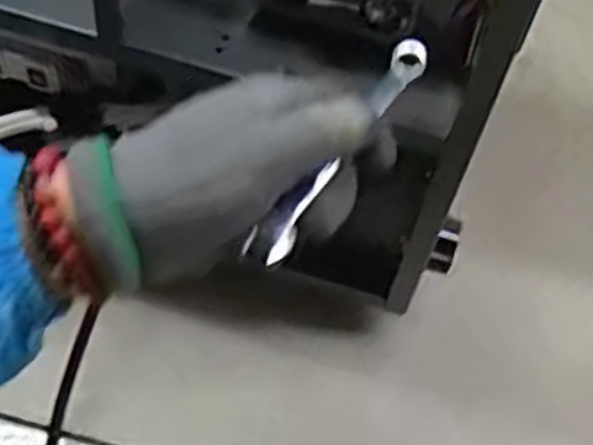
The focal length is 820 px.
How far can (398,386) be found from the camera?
0.56 metres

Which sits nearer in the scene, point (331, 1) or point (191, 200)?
point (191, 200)

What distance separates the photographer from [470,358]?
0.57 meters

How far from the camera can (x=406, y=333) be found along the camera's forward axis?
0.57 m

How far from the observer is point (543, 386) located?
0.57 metres

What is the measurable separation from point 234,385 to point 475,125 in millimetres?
255

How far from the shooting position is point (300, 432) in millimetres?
539

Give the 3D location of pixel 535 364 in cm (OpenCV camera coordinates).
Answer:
(16.9, 10.0, 57.8)

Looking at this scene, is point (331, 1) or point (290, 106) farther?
point (331, 1)

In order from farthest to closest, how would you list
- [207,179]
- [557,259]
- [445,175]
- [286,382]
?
[557,259]
[286,382]
[445,175]
[207,179]

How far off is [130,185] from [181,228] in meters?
0.03

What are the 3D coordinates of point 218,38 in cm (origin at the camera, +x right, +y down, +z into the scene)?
(-4.1, -9.7, 42.6)

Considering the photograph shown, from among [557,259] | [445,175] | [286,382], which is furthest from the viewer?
[557,259]

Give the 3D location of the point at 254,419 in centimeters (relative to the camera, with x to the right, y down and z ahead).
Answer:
(-2.7, 12.8, 54.3)

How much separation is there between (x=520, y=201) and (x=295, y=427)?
246 millimetres

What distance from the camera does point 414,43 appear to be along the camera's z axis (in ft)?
1.23

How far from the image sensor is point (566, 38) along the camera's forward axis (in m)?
0.78

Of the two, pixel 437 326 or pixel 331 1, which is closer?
pixel 331 1

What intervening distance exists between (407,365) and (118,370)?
192mm

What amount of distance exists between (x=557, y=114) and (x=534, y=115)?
1.25 inches

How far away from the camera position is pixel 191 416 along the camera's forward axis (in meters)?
0.55

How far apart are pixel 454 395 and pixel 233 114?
314 mm

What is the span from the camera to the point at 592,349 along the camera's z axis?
1.921 ft
